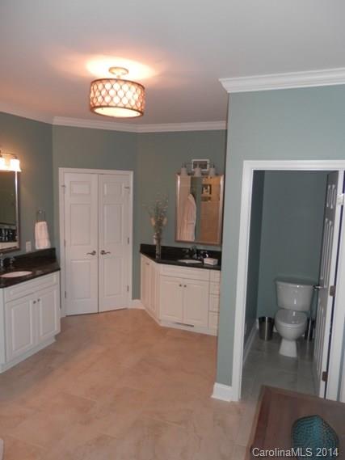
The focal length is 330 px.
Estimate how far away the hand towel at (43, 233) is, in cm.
425.8
